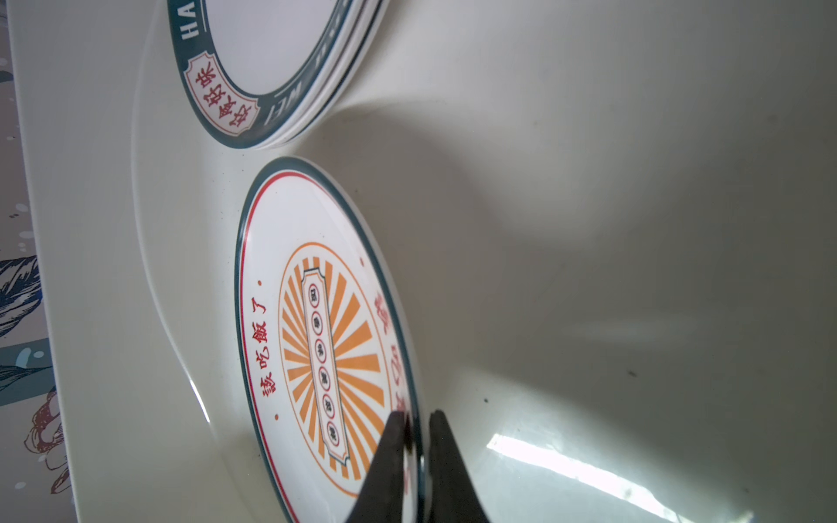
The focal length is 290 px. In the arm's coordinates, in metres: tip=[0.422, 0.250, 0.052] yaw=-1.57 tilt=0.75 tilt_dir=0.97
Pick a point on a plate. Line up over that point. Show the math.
Plate: pixel (324, 342)
Where the gripper would land: (451, 393)
Gap right in the image ≈ -0.070 m
Gap up in the image ≈ 0.007 m
Image right, in the arm's axes = (cos(yaw), sin(yaw)) = (cos(-1.57), sin(-1.57)) = (0.001, -1.000)
Image up, in the arm's axes = (-sin(yaw), cos(yaw)) = (1.000, 0.001)
Move = gap right * image right + gap up * image up = -0.070 * (0.001, -1.000) + 0.007 * (1.000, 0.001) = (0.007, 0.070) m
Target = tip + move = (0.422, 0.250) + (0.007, 0.070) = (0.429, 0.320) m
Length of the move = sqrt(0.007^2 + 0.070^2) = 0.070 m
Lined up before the move (within 0.02 m)? 0.070 >= 0.02, so no
